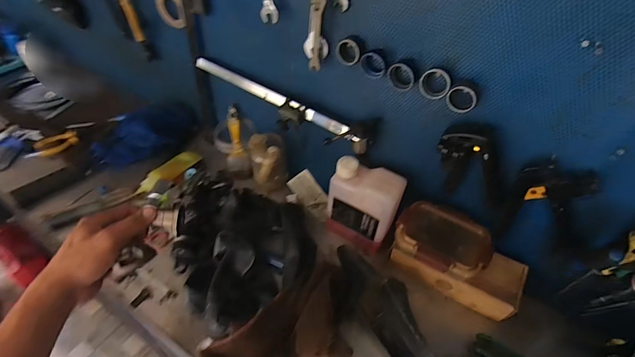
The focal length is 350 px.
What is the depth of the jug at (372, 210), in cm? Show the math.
Opposite edges: (386, 168), (356, 246)
Actual size parallel to the image plane ≈ 15.7 cm
Size in the image = √((386 − 356)² + (246 − 168)²) = 84 px
Distance = focal length × actual size / size in the image = 350 × 15.7 / 84 = 65.4 cm
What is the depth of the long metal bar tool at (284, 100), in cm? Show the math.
Opposite edges: (195, 61), (359, 139)
Actual size parallel to the image plane ≈ 34.3 cm
Size in the image = √((359 − 195)² + (139 − 61)²) = 182 px
Distance = focal length × actual size / size in the image = 350 × 34.3 / 182 = 66.0 cm
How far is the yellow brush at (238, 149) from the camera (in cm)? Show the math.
Opposite edges: (228, 108), (243, 179)
Actual size parallel to the image plane ≈ 16.5 cm
Size in the image = √((243 − 228)² + (179 − 108)²) = 73 px
Distance = focal length × actual size / size in the image = 350 × 16.5 / 73 = 79.1 cm
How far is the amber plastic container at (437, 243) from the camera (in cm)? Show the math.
Opposite edges: (398, 218), (489, 263)
Actual size parallel to the image plane ≈ 16.9 cm
Size in the image = √((489 − 398)² + (263 − 218)²) = 102 px
Distance = focal length × actual size / size in the image = 350 × 16.9 / 102 = 58.0 cm
